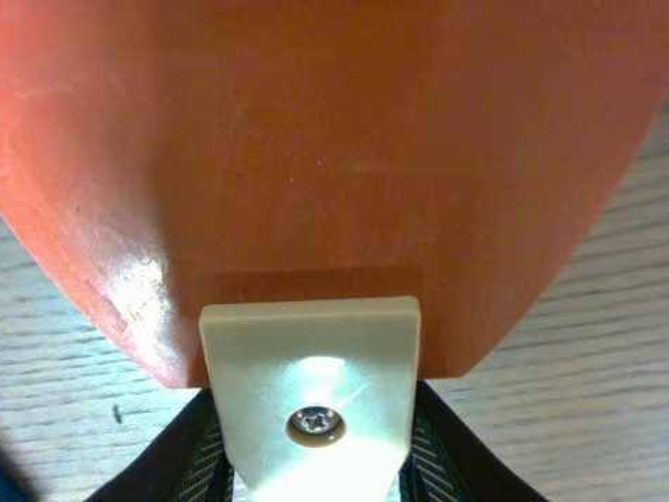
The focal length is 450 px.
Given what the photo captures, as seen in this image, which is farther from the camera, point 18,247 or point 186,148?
point 18,247

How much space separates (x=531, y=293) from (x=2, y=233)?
10.4 cm

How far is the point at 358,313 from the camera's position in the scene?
0.07 m

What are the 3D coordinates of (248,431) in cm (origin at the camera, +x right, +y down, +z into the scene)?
(-1.5, 3.2, 8.0)

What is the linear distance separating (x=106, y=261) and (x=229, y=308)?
0.02 metres

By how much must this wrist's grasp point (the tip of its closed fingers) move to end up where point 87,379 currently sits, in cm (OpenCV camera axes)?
(-5.3, -0.4, 0.8)

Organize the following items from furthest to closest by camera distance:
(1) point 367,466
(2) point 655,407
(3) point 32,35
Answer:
1. (2) point 655,407
2. (1) point 367,466
3. (3) point 32,35

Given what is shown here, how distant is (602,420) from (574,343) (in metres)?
0.03

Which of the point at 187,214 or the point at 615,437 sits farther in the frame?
the point at 615,437

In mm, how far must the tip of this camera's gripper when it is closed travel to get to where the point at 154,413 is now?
42

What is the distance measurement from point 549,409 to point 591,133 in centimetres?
7.1

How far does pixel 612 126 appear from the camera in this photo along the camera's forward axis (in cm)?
7.2

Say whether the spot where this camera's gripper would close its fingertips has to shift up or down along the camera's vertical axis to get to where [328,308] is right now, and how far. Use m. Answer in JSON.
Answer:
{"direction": "up", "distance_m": 0.026}

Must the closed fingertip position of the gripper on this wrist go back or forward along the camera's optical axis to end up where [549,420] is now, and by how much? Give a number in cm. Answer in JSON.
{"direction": "forward", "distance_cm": 1.9}

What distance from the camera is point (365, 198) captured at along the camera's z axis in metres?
0.07

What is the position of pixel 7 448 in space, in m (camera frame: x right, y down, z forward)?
(-0.085, 0.052, 0.113)

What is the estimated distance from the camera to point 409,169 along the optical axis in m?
0.07

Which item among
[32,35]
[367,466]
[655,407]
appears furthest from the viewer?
[655,407]

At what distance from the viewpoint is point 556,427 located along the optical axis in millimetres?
116

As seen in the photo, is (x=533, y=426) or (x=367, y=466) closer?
(x=367, y=466)

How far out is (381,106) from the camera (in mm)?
64

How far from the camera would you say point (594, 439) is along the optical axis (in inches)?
4.66

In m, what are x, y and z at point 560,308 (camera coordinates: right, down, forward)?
(0.048, 0.012, 0.097)

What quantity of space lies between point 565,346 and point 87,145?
4.02 inches

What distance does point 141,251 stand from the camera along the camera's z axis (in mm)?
73

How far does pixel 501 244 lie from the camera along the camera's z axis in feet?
0.26
